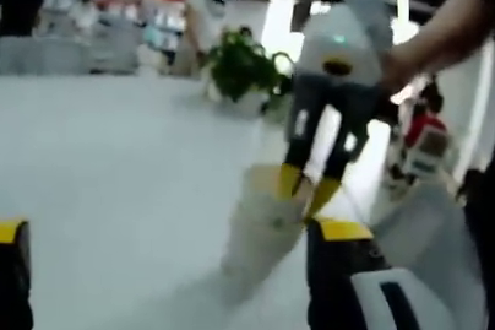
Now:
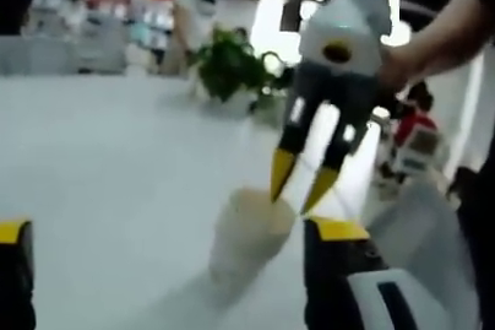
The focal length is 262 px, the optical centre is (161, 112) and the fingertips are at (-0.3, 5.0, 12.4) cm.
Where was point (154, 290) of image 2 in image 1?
[166, 285]
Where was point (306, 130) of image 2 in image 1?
[311, 141]
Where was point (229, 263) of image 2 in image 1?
[243, 257]
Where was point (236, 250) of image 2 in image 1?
[252, 244]
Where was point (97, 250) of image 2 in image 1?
[106, 247]
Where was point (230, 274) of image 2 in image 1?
[244, 268]
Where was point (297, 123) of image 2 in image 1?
[301, 135]
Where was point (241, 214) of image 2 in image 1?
[258, 208]
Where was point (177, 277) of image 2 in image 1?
[185, 274]
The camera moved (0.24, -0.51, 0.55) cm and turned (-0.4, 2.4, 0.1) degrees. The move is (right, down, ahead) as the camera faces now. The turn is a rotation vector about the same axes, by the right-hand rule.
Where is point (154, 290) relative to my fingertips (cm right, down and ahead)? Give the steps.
Same point in image 1: (166, 285)
Lens distortion: too large to triangulate
Depth by eye ≈ 23.1 cm
Right of the camera ≈ -0.7 cm
Down from the camera ≈ 18.8 cm
From the fingertips = (right, down, depth) - fingertips = (-0.7, 18.8, 23.1) - (-0.3, 5.0, 12.4) = (-0.4, 13.8, 10.7) cm
Would closing now pinch that exact spot? no
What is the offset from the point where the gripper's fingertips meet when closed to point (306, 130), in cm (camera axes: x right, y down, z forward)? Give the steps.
Same point in image 1: (311, 141)
Lens distortion: too large to triangulate
Depth by eye ≈ 22.5 cm
Right of the camera ≈ 14.0 cm
Down from the camera ≈ 1.8 cm
From the fingertips = (right, down, depth) - fingertips = (14.0, 1.8, 22.5) - (-0.3, 5.0, 12.4) = (14.3, -3.2, 10.1) cm
Would closing now pinch that exact spot? no
